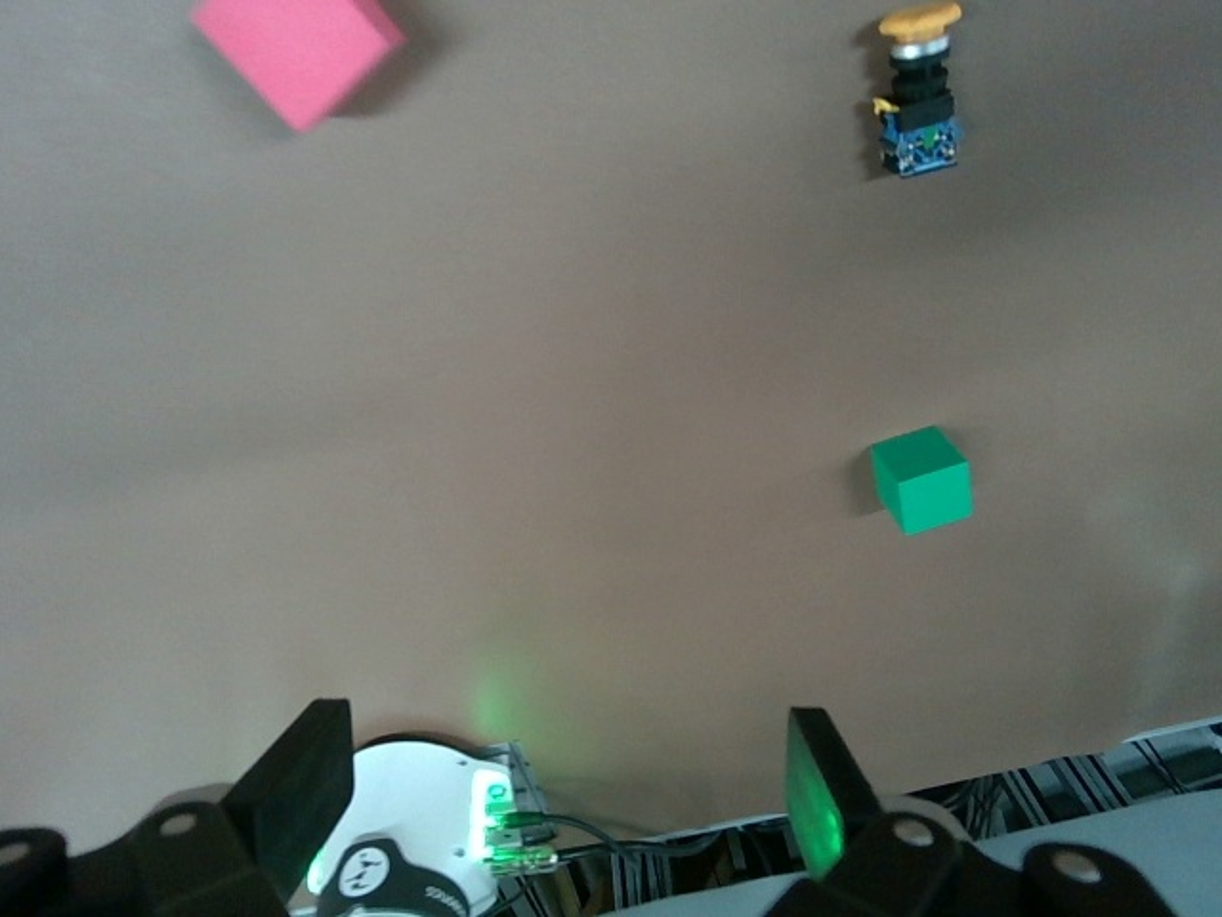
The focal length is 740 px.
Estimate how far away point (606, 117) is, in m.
0.41
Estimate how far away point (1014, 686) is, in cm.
70.5
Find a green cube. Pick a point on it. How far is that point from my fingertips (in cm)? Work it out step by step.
Where the fingertips would meet: at (570, 746), depth: about 16.4 cm
Green cube: at (923, 476), depth: about 49.6 cm
Forward = object depth - fingertip depth = 49.6 - 16.4 = 33.2 cm
Right of the fingertips: about 21.6 cm
Down from the fingertips: about -5.6 cm
Total distance = sqrt(forward^2 + right^2 + down^2) = sqrt(33.2^2 + 21.6^2 + (-5.6)^2) = 40.0 cm
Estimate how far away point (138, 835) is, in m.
0.10
